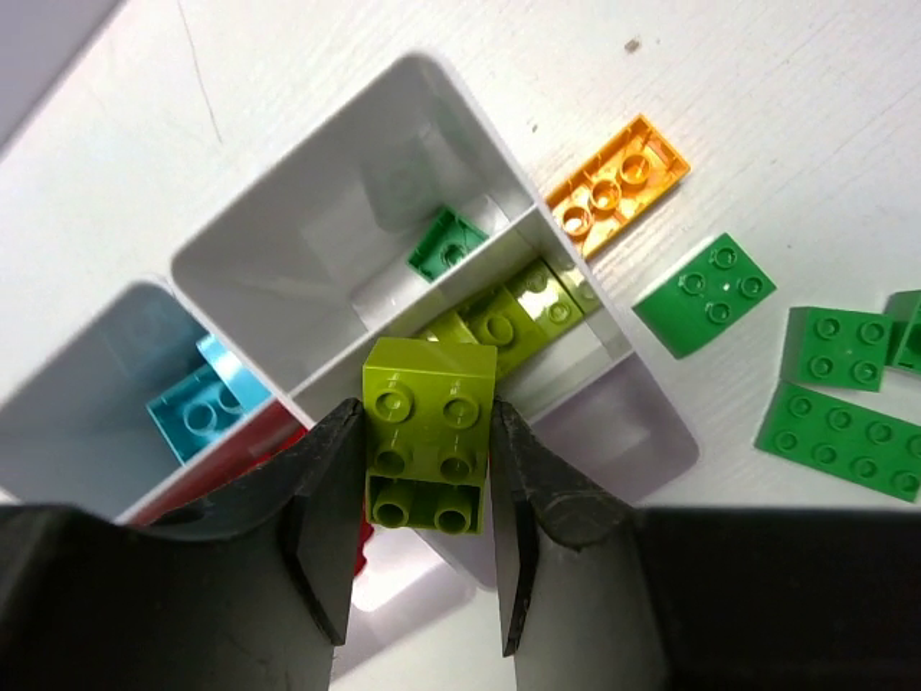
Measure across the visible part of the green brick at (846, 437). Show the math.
Actual size ≈ 3.0 cm
Endpoints: (833, 474), (857, 406)
Apparent size = sqrt((857 - 833)^2 + (474 - 406)^2) = 72 px
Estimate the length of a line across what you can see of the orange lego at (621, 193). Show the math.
Actual size ≈ 3.2 cm
Endpoints: (591, 159), (639, 214)
Apparent size = sqrt((639 - 591)^2 + (214 - 159)^2) = 73 px
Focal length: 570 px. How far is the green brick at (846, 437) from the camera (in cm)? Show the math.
Depth = focal length * actual size / apparent size = 570 * 3.0 / 72 = 23.8 cm
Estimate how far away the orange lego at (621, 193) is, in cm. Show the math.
Depth = focal length * actual size / apparent size = 570 * 3.2 / 73 = 25.0 cm
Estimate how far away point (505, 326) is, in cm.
22.8
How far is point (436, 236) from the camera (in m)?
0.255
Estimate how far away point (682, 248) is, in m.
0.255
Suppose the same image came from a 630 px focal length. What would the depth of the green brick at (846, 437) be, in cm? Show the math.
Depth = focal length * actual size / apparent size = 630 * 3.0 / 72 = 26.2 cm
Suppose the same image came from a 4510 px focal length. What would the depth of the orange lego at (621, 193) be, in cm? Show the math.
Depth = focal length * actual size / apparent size = 4510 * 3.2 / 73 = 197.7 cm
